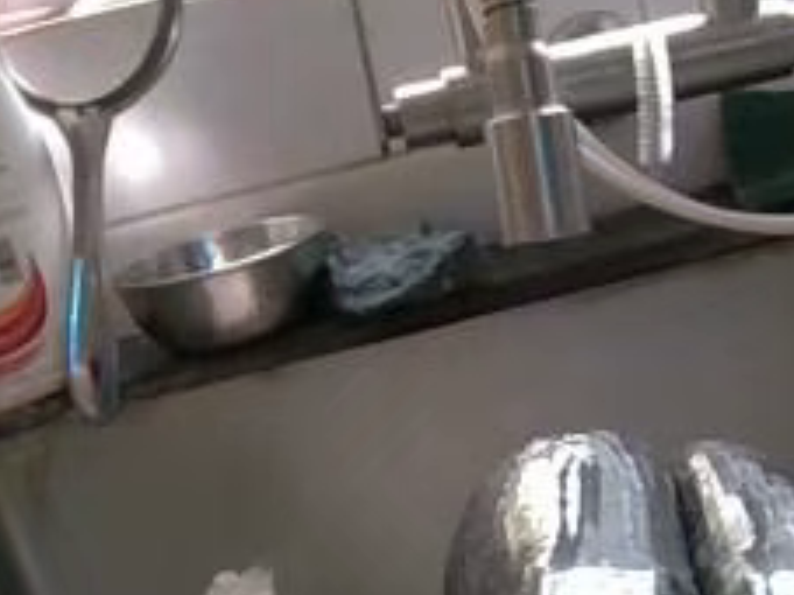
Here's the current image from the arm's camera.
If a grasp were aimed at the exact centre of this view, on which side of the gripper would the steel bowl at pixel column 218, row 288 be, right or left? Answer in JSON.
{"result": "left"}
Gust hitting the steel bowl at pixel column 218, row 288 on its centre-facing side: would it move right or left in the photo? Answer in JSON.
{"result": "left"}
